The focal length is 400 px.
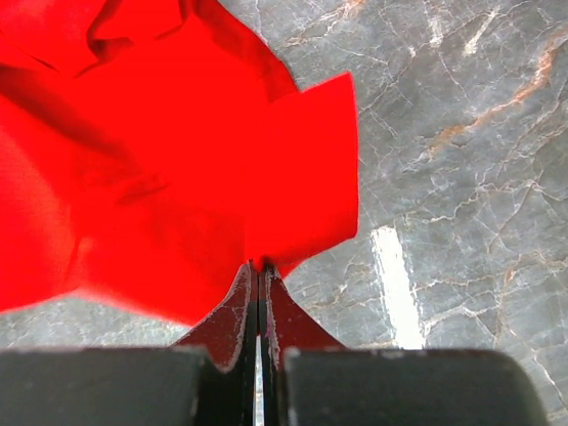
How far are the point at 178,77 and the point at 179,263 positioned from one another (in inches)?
4.66

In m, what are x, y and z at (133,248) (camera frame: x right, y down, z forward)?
(-0.098, 0.023, 0.254)

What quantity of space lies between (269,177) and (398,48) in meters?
0.149

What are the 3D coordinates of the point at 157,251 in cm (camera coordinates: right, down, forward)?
(-8.2, 2.5, 25.4)

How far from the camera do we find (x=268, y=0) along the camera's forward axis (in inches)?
9.92

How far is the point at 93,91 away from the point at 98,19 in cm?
5.1

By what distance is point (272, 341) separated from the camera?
81 millimetres

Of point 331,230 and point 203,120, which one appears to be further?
point 203,120

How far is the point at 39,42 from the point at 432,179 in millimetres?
254

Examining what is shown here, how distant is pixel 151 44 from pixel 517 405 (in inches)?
10.42

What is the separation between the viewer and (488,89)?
0.769 feet

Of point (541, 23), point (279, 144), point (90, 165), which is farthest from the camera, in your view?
point (90, 165)

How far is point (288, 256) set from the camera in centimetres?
14.5

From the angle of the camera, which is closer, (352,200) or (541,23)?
(352,200)

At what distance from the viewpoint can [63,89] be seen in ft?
0.860

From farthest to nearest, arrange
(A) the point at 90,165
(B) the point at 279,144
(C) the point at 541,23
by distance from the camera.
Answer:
(A) the point at 90,165 → (C) the point at 541,23 → (B) the point at 279,144

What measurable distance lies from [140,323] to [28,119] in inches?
6.14

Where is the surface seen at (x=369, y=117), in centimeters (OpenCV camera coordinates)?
(5.2, -5.8, 24.4)

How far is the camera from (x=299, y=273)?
0.252 m

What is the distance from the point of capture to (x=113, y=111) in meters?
0.261

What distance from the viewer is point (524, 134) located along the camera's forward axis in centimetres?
23.2

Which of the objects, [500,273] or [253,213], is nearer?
[253,213]

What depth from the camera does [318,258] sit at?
250mm
